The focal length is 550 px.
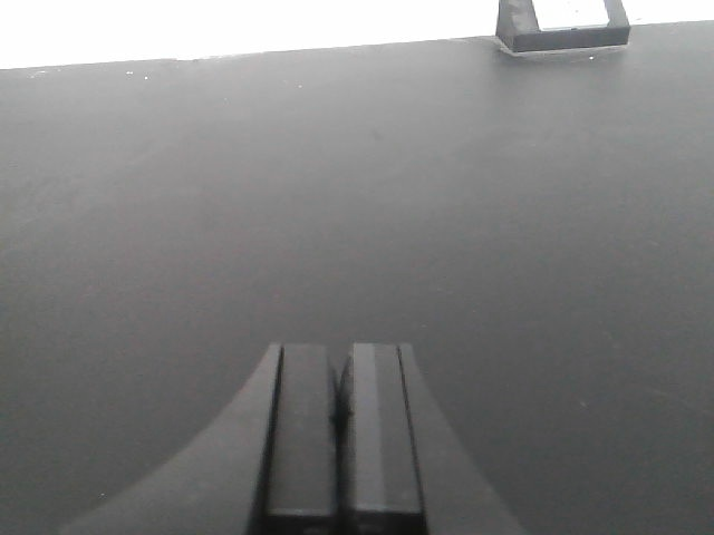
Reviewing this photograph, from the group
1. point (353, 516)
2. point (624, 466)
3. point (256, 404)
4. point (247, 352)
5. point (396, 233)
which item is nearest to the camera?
point (353, 516)

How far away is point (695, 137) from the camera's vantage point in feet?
1.623

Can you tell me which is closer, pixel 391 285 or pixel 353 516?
pixel 353 516

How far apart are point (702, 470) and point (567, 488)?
2.27 inches

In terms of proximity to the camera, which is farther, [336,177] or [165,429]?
[336,177]

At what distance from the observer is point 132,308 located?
342mm

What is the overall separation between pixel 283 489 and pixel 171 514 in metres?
0.018

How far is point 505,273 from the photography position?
34.9 cm

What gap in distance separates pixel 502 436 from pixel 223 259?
220mm

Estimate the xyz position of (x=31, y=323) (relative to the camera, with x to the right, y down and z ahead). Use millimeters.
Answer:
(-189, 49, 336)

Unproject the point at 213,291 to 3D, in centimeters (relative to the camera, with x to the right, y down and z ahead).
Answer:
(-8.4, 3.2, 35.2)

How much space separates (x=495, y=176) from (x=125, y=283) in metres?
0.297

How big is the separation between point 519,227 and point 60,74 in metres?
0.719

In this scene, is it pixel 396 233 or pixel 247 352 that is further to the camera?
pixel 396 233

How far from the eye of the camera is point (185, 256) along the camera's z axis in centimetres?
38.8

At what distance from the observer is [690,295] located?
1.055ft

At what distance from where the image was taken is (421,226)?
0.401 metres

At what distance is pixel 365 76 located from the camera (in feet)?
2.329

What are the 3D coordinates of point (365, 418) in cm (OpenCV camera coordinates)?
(0.3, 2.9, 9.0)

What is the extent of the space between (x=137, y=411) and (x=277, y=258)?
0.141m

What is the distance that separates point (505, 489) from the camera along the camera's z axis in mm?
229

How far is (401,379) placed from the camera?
0.330 ft

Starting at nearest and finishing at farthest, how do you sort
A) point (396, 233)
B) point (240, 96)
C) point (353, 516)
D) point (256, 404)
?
1. point (353, 516)
2. point (256, 404)
3. point (396, 233)
4. point (240, 96)
